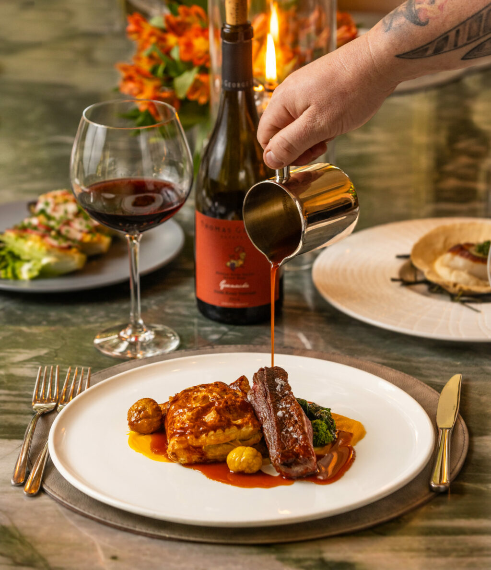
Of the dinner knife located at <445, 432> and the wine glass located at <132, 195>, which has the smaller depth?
dinner knife

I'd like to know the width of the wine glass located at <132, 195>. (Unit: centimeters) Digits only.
10.0

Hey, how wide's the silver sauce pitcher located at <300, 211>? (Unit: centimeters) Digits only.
6.8

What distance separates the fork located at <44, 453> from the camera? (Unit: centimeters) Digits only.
76.3

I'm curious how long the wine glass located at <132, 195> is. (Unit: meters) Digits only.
0.232

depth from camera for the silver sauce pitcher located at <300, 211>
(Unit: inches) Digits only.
31.1

